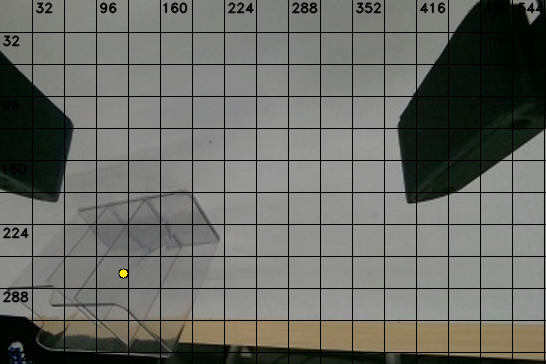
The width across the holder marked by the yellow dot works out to 5 inches.
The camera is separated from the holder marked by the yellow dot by 9 inches.
